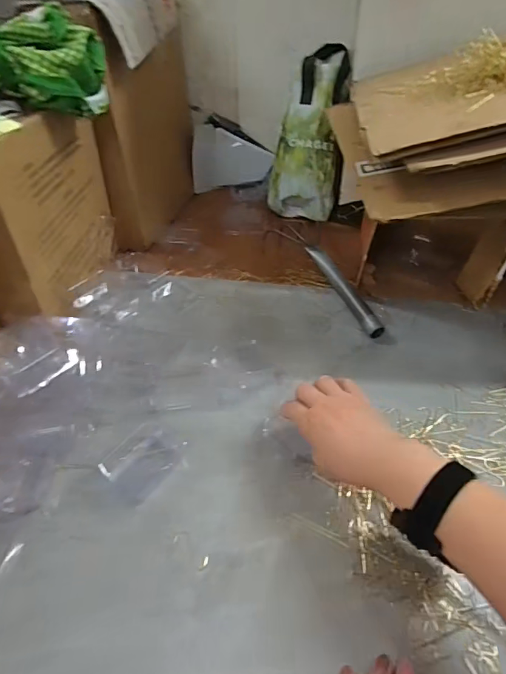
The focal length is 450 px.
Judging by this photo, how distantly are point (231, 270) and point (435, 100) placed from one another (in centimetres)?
40.1

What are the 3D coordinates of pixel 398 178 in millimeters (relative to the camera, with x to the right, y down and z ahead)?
(181, -198, 544)

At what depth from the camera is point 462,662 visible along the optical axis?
360 millimetres

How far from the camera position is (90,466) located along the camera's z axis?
48.1 cm

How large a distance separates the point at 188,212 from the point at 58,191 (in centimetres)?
38.6

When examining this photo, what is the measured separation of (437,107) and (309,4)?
491 millimetres

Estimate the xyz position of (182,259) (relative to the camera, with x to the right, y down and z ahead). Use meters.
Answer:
(-0.130, -0.144, 0.822)

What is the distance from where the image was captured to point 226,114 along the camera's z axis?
0.983 metres

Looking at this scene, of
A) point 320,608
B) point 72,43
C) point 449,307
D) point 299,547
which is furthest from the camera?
point 449,307

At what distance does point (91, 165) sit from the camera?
2.321 feet

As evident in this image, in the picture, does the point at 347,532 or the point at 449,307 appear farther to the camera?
the point at 449,307

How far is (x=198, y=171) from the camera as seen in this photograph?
3.215 ft

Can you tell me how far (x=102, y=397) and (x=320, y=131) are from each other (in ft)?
2.058

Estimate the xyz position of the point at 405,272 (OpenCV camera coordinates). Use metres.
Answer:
(0.280, -0.118, 0.807)

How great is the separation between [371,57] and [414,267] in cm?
38.5

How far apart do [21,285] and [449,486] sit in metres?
0.516

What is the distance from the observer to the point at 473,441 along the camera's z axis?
517 millimetres

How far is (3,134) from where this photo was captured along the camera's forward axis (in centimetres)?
48.0

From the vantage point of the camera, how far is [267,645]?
37.3 centimetres

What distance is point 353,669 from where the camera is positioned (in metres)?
0.356

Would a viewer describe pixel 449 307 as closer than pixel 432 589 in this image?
No

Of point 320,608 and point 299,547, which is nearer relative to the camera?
point 320,608

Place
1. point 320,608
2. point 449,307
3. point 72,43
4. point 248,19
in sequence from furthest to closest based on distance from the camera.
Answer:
point 248,19 → point 449,307 → point 72,43 → point 320,608
